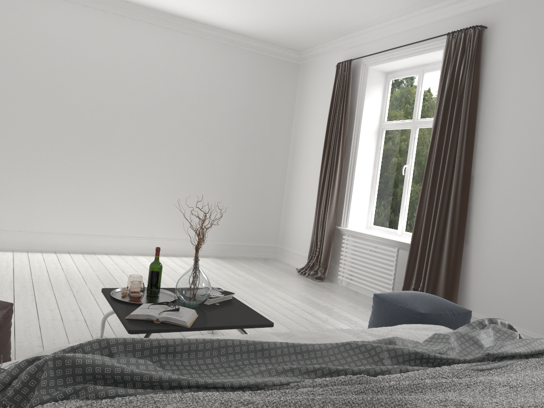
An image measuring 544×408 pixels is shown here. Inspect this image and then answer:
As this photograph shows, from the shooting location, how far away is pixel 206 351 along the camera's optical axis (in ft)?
4.47

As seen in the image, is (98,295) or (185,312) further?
(98,295)

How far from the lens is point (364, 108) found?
5624mm

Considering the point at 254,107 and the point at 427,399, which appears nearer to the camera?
the point at 427,399

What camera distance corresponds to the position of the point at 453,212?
416cm

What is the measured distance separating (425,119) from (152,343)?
4.54 m

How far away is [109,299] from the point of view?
9.03 feet

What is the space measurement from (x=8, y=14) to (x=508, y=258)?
18.2ft

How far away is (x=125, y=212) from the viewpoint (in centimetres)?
591

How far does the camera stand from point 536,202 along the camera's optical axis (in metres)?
3.65

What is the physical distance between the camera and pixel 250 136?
6637 millimetres

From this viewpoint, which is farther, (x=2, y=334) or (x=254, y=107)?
(x=254, y=107)

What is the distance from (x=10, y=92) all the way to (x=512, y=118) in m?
5.06

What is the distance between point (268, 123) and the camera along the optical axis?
6754mm

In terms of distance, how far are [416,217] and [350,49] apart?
2.52 meters

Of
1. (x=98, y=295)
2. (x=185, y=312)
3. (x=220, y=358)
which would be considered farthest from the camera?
(x=98, y=295)

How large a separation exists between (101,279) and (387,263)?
2.89 meters

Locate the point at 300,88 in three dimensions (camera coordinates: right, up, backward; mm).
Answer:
(413, 1669, -6838)

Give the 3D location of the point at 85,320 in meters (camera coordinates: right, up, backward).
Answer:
(-1.30, -0.81, -3.28)

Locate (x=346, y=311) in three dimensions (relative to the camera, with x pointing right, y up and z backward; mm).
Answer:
(694, -1002, -4409)

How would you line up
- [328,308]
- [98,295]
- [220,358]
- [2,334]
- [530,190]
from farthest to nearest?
[328,308]
[98,295]
[530,190]
[2,334]
[220,358]

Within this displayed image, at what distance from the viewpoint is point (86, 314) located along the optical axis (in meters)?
3.40

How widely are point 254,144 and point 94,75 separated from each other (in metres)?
2.25
